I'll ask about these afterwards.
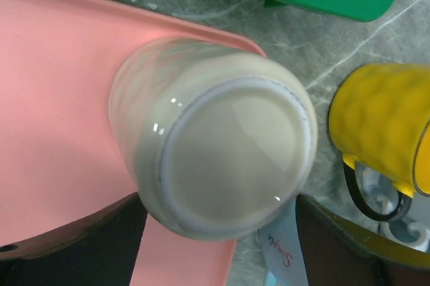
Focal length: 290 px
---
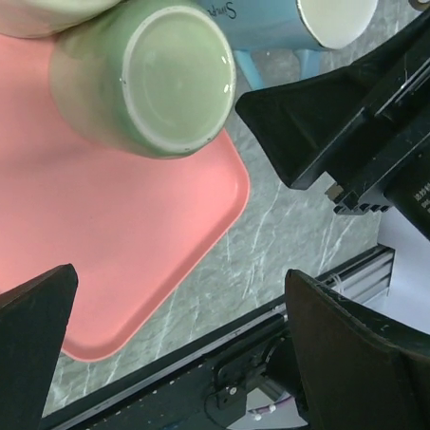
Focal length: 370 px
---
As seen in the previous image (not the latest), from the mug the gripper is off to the left.
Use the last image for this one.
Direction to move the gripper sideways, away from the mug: right.
